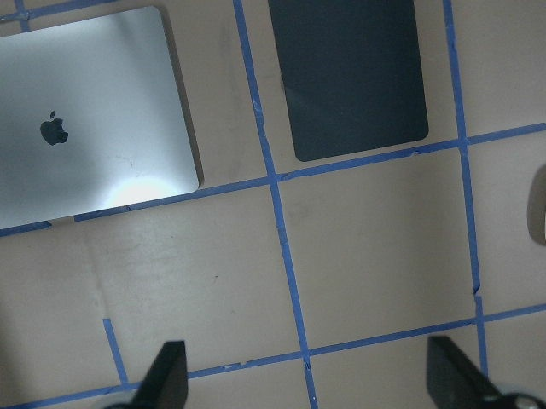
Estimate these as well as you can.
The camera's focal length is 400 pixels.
How far would I have to move to get from pixel (5, 358) to pixel (191, 160) in a straight line, in centimetres? Answer in JSON.

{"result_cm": 36.0}

Report the depth value at pixel (5, 358). Measure in centimetres. Answer in JSON.

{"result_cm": 51.3}

what is distance of pixel (191, 160) to the camera
Measure in centimetres. Answer in JSON.

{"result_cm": 46.9}

Depth to pixel (216, 96), please. Measure in centimetres. Answer in JSON.

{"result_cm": 46.0}

